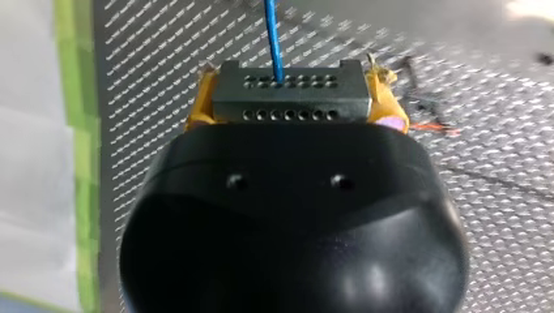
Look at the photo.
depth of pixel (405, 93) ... 44.2 cm
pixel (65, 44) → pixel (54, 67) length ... 4.0 cm
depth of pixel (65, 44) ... 49.7 cm
